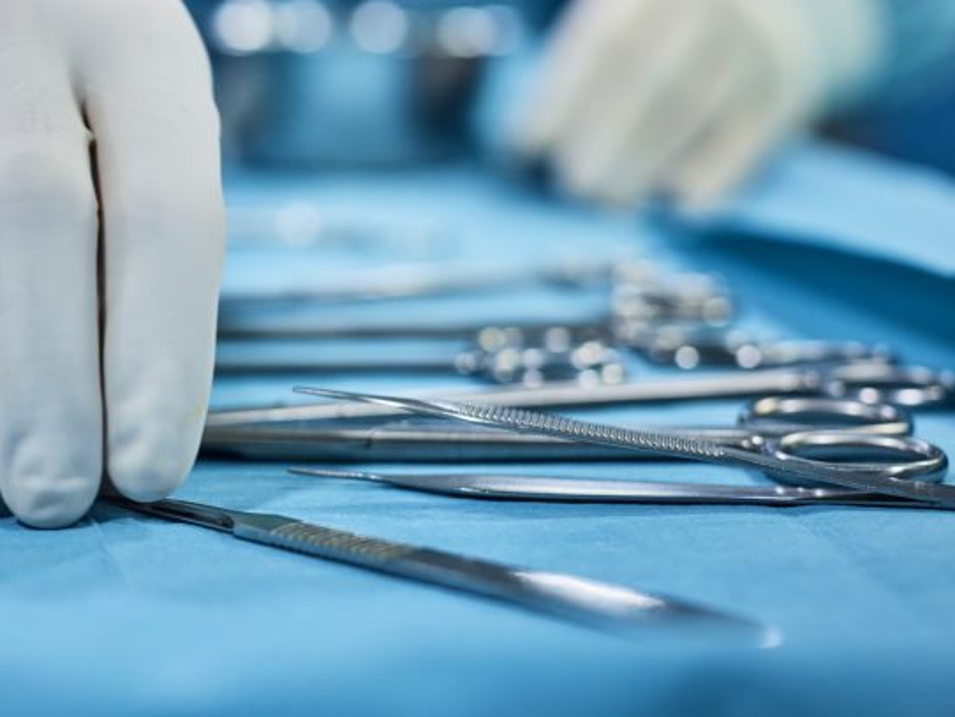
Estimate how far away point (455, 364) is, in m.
0.448
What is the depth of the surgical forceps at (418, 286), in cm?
53.9
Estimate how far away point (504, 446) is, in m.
0.384
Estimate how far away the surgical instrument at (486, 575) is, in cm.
32.6
